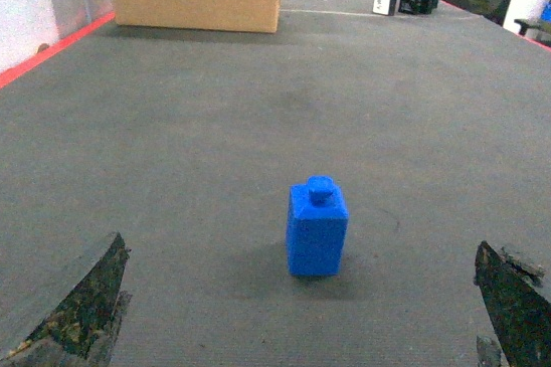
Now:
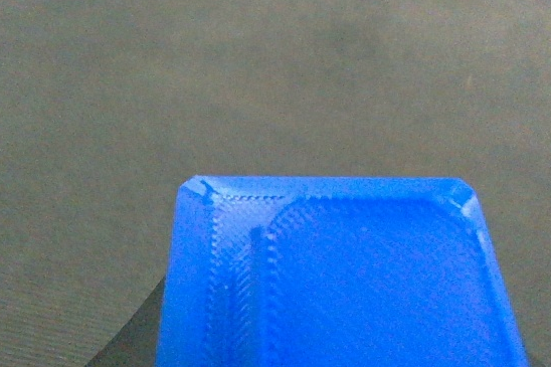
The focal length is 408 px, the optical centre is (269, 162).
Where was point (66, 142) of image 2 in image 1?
[140, 168]
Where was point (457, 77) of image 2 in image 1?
[361, 114]
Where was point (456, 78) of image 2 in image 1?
[360, 115]
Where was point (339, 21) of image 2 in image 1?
[284, 91]
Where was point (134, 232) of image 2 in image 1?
[195, 200]
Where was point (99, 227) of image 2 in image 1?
[175, 200]
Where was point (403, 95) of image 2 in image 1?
[329, 126]
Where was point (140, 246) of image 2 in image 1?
[200, 205]
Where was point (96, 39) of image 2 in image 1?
[132, 117]
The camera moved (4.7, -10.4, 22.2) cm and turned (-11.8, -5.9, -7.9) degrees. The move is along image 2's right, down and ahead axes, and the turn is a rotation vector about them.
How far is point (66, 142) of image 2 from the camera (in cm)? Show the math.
Match in image 1: (140, 168)
Lens distortion: small
Corrected for the turn = (140, 168) rotated by (11.8, 5.9, 7.9) degrees = (189, 69)
Shift in x = 189 − 66 = 123 px
Pixels from centre = 189 − 269 = -80 px
Depth = (focal length × move right − pixels from centre × move ahead) ÷ shift = (408 × 4.7 − (-80) × 22.2) ÷ 123 = (1917.6 − (-1776)) ÷ 123 = 3693.6 ÷ 123 = 30.0 cm
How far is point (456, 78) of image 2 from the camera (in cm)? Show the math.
Match in image 1: (360, 115)
Lens distortion: small
Corrected for the turn = (360, 115) rotated by (11.8, 5.9, 7.9) degrees = (423, 41)
Shift in y = 41 − 78 = -37 px
Pixels from centre = 41 − 162 = -121 px
Depth = (focal length × move down − pixels from centre × move ahead) ÷ shift = (408 × (-10.4) − (-121) × 22.2) ÷ (-37) = (-4243.2 − (-2686.2)) ÷ (-37) = -1557 ÷ (-37) = 42.1 cm
